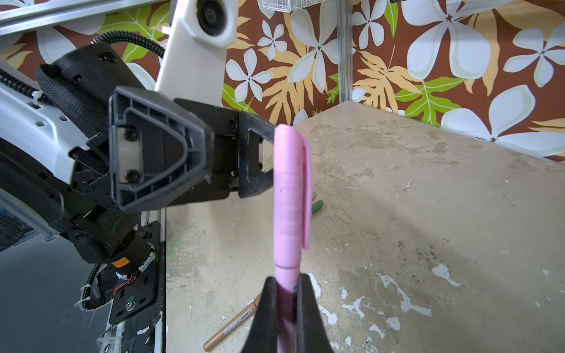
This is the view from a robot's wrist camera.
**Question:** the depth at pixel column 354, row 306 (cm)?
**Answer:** 26.6

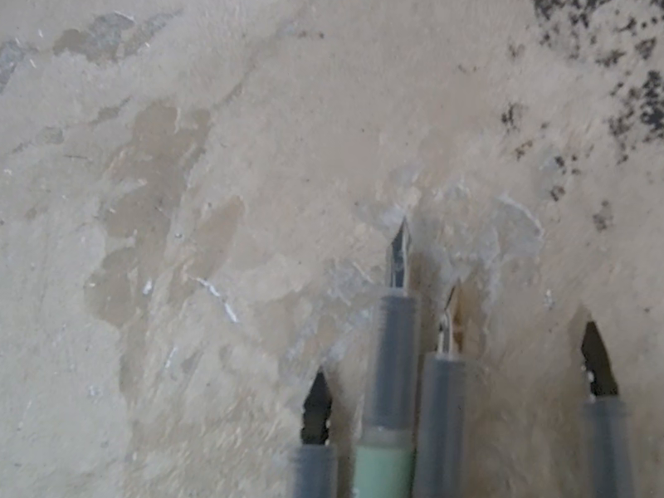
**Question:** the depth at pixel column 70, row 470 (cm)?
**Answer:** 15.5

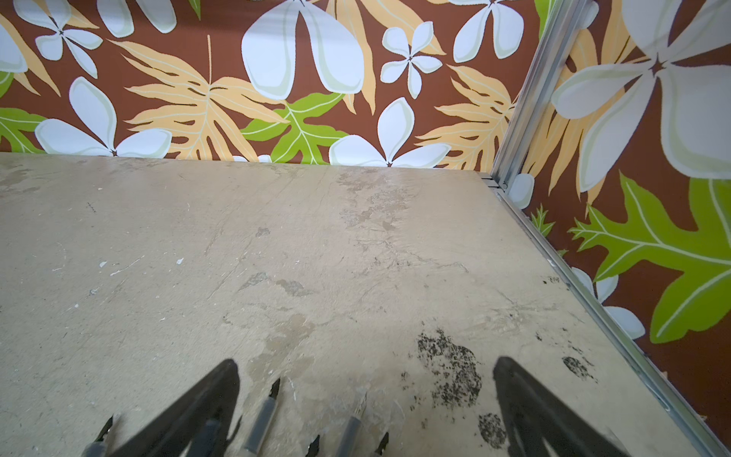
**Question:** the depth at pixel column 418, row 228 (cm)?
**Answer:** 33.3

